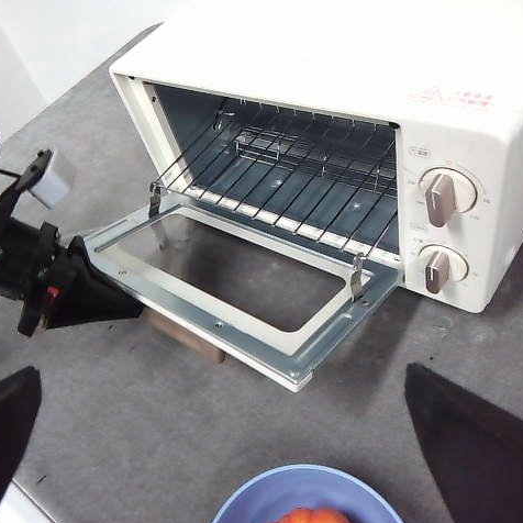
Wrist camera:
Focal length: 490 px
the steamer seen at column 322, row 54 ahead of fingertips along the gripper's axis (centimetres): 30.2
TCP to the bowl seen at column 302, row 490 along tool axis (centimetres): 15.8
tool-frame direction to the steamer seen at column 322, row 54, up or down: up
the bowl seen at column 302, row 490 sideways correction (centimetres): right 5.5
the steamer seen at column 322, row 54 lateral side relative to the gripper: right
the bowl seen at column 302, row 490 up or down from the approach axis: down
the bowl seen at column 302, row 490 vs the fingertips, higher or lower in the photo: lower
